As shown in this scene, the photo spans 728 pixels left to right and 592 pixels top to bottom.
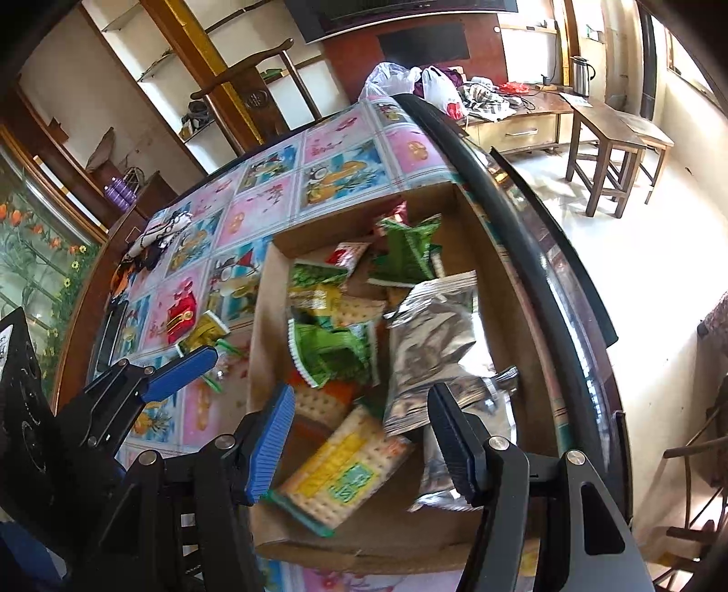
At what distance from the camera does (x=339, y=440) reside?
165 mm

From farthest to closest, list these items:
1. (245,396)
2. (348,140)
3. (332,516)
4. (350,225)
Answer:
1. (348,140)
2. (350,225)
3. (245,396)
4. (332,516)

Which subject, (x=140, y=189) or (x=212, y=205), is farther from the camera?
(x=140, y=189)

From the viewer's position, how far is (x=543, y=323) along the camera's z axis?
18.9 cm

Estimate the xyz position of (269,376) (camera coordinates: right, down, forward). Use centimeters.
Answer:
(-8.0, 5.6, 23.5)

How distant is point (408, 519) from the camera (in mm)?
155

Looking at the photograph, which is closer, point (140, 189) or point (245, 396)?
point (245, 396)

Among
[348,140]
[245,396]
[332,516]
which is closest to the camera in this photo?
[332,516]

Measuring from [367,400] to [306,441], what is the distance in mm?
78

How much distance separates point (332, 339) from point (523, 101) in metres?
1.756

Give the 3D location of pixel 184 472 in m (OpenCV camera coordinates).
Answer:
(-0.054, 0.049, 0.063)

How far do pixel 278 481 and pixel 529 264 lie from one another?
287mm

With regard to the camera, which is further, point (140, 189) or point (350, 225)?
point (140, 189)

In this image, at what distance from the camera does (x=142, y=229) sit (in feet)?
4.014

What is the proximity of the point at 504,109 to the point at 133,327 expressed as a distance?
1.706m

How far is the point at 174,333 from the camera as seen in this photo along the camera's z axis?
0.320 meters

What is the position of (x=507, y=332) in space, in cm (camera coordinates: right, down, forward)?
(11.1, 1.4, 18.8)

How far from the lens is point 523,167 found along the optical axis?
4.157ft

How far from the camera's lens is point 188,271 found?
401 mm

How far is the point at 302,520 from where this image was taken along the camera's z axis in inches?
6.13

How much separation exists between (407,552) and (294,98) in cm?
175.5

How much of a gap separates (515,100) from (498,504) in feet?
5.818

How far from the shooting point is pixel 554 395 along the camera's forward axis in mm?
163
